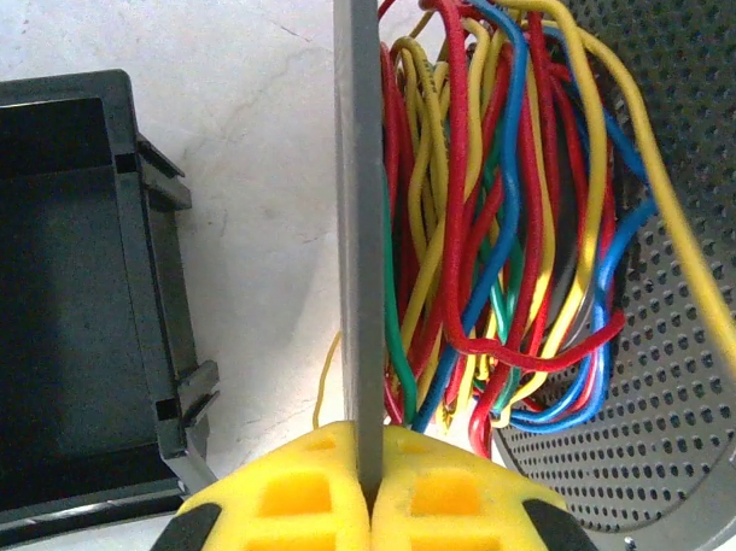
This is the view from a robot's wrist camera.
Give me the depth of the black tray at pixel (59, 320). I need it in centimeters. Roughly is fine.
23 cm
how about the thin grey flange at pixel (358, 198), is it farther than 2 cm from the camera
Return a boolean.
true
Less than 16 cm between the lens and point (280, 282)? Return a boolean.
false
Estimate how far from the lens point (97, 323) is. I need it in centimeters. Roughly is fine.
24 cm
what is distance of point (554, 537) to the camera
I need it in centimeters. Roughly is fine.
6 cm
